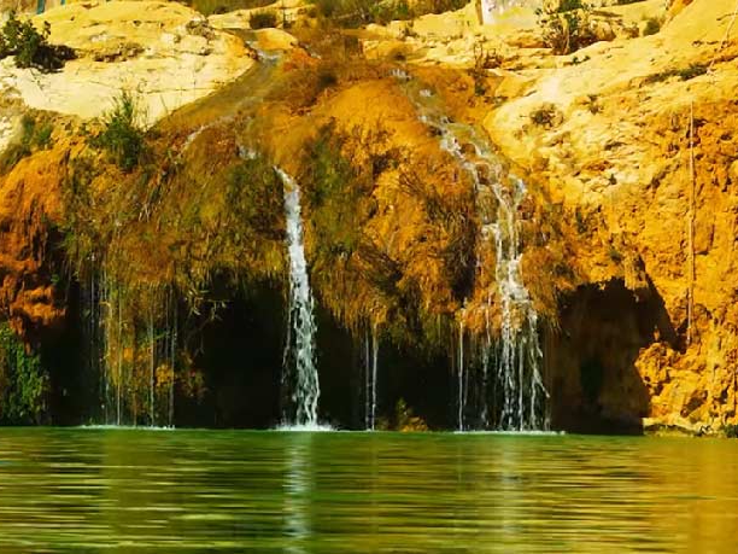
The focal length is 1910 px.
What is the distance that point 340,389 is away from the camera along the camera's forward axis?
3891 cm

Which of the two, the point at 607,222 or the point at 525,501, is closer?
the point at 525,501

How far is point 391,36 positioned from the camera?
5203 centimetres

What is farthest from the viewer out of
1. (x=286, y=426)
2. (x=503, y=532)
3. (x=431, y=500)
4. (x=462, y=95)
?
(x=462, y=95)

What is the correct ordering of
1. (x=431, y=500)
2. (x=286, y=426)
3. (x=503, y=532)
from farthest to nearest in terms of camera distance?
(x=286, y=426) > (x=431, y=500) > (x=503, y=532)

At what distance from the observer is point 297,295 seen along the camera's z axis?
38.8 meters

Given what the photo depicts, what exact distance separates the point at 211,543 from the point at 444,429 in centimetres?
2667

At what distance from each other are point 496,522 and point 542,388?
2431 centimetres

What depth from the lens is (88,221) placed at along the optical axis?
134 feet

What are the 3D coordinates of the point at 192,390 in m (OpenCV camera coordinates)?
(-3.62, 2.32, 39.24)

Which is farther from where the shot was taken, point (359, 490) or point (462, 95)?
point (462, 95)

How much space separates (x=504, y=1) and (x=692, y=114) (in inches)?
633

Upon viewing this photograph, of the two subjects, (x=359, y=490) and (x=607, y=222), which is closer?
(x=359, y=490)

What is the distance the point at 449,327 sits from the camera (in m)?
38.2

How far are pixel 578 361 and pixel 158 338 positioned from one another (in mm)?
8638

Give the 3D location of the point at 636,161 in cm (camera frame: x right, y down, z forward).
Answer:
(575, -249, 4119)

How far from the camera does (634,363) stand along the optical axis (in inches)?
1559

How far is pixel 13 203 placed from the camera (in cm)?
4123

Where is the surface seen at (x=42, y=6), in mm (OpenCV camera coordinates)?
(-12554, -10396, 73752)

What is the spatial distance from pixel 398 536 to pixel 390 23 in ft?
141

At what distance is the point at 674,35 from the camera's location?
4484cm

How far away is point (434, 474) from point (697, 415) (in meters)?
19.3

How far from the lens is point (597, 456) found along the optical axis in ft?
84.9
